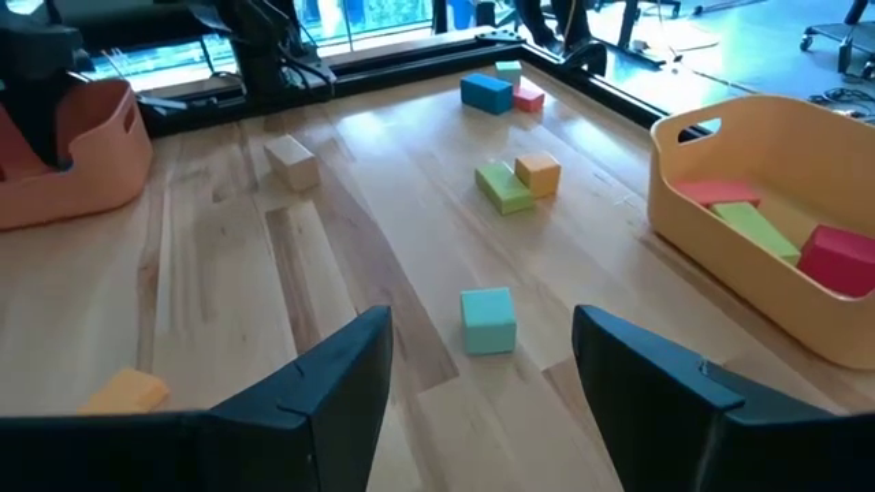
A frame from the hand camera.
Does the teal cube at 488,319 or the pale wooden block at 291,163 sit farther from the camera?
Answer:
Between the teal cube at 488,319 and the pale wooden block at 291,163, the greater distance from the camera belongs to the pale wooden block.
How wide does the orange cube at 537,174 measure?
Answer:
The width of the orange cube at 537,174 is 0.038 metres.
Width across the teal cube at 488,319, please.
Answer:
The teal cube at 488,319 measures 0.030 metres across.
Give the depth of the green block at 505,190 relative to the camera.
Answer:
Measured from the camera, the green block at 505,190 is 0.383 metres away.
